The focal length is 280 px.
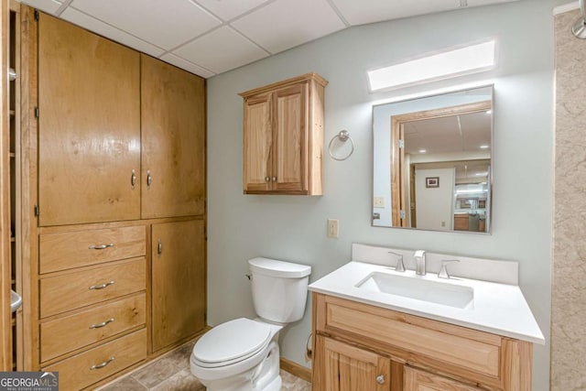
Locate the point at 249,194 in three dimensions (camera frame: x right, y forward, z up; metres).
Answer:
(-0.33, 2.16, 0.01)

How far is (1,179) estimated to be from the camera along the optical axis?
557mm

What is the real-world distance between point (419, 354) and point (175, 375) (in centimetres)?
176

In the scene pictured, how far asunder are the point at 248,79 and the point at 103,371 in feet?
7.77

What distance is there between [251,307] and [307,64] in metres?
1.94

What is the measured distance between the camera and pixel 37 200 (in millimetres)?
1633

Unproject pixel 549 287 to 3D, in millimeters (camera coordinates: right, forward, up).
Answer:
(1179, 1291, -425)

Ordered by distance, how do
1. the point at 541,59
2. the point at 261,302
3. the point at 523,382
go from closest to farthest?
the point at 523,382 → the point at 541,59 → the point at 261,302

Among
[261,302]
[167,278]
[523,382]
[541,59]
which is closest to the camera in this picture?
[523,382]

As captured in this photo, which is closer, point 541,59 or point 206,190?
point 541,59

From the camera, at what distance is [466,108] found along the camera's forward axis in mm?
1464

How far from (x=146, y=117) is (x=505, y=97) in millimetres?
2310

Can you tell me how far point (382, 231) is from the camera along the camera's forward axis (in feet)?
5.62

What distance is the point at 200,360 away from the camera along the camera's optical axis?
148cm

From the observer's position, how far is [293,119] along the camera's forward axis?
182cm

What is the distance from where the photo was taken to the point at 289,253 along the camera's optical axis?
2.09m

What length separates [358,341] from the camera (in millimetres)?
1245

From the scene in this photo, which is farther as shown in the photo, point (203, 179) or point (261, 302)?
point (203, 179)

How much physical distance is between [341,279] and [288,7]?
1.54 metres

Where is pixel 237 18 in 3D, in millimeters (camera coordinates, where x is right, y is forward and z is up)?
(-337, 1712, 1076)

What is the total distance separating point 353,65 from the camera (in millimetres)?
1807

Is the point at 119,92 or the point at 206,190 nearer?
the point at 119,92

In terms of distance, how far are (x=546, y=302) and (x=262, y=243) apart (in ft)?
5.60
